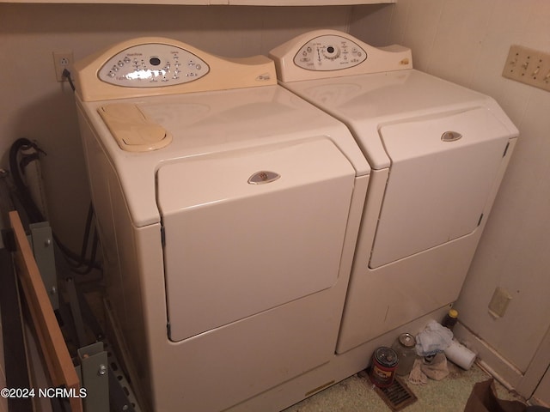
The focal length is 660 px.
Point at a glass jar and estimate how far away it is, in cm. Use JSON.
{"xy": [405, 353], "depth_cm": 268.5}
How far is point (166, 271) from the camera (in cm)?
190.8
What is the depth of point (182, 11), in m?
2.560
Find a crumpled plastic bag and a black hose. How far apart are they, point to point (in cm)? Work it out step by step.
Crumpled plastic bag: at (433, 339), depth ≈ 275.9 cm
Black hose: at (39, 216), depth ≈ 247.2 cm
Offset in the image plane ≈ 162.4 cm
Depth offset = 275.9 − 247.2 = 28.7 cm
Straight-line distance = √(offset in the image plane² + depth offset²) = √(162.4² + 28.7²) = 164.9 cm
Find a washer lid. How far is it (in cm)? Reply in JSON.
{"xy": [252, 230], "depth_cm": 197.4}
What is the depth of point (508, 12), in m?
2.379
